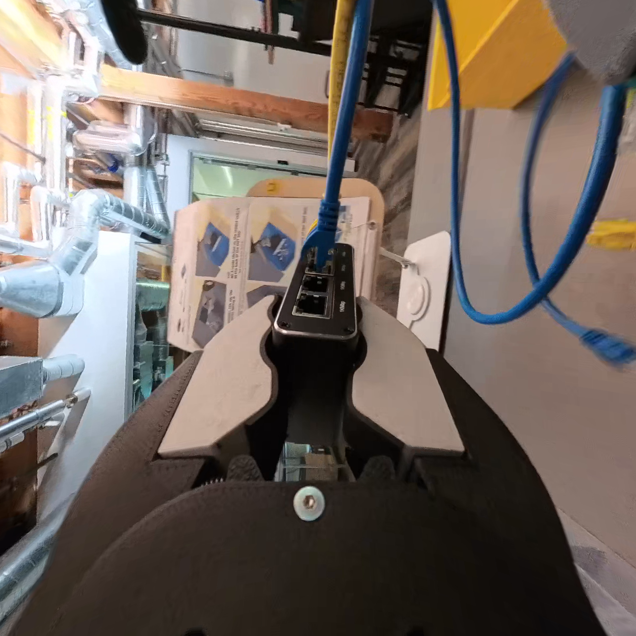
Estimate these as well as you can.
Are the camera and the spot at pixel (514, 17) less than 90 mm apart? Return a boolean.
False

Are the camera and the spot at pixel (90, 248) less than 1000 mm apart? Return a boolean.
False

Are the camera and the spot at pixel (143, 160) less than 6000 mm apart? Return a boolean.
True

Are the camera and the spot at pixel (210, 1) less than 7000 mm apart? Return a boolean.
True

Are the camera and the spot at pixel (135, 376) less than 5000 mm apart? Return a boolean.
True

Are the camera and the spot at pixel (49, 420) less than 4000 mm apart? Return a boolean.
True

